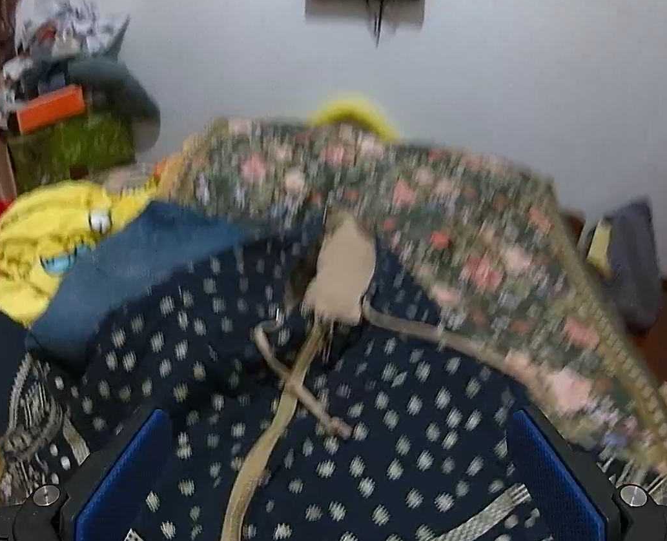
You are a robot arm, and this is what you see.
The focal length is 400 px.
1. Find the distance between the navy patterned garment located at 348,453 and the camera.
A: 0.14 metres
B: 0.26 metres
B: 0.26 metres
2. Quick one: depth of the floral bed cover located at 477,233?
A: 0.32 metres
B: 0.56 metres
B: 0.56 metres
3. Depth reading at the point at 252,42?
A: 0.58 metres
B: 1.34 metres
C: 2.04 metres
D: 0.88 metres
B: 1.34 metres
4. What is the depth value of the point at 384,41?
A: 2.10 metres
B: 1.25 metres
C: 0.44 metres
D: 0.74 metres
B: 1.25 metres
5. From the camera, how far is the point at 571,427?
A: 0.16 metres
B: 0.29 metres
B: 0.29 metres
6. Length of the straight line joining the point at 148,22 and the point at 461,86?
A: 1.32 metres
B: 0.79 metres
A: 1.32 metres
